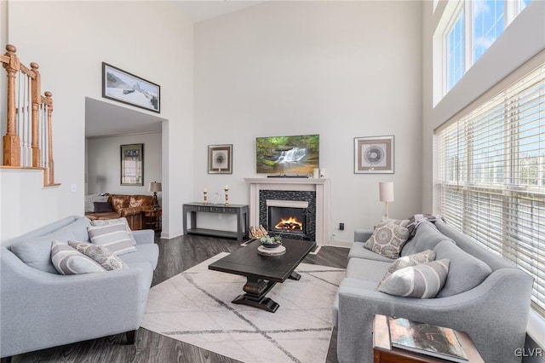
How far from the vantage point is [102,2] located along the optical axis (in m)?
4.15

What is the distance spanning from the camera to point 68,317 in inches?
69.7

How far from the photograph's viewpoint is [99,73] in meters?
4.09

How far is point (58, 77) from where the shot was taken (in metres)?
3.56

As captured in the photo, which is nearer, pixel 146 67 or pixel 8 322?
pixel 8 322

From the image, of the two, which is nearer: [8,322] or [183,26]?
[8,322]

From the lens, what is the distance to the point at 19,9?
10.3 feet

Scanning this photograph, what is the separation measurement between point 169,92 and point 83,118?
199 cm

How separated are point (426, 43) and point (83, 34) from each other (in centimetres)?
538

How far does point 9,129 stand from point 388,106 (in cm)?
519

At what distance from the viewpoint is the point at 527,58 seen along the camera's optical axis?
4.77 feet

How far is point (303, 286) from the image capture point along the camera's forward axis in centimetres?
304

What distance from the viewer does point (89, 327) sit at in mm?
1827

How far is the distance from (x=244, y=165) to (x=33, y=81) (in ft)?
11.6

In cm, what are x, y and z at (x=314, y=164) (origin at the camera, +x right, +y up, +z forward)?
(83, 33, 498)

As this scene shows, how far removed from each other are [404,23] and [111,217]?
7.23 m

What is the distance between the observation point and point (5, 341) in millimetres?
1649

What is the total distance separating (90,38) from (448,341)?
218 inches

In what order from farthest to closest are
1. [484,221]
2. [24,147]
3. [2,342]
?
[24,147], [484,221], [2,342]

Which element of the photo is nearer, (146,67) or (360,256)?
(360,256)

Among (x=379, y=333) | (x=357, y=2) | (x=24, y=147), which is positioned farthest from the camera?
(x=357, y=2)

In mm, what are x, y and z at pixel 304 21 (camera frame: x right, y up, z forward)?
(646, 3232, 5105)

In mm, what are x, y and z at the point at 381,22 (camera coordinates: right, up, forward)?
(1977, 2892, 4594)
